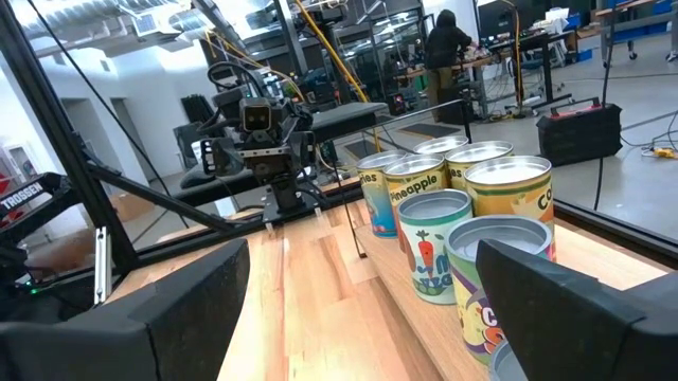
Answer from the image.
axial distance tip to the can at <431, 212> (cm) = 18.4
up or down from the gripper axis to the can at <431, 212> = down
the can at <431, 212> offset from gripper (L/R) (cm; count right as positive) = +7.4
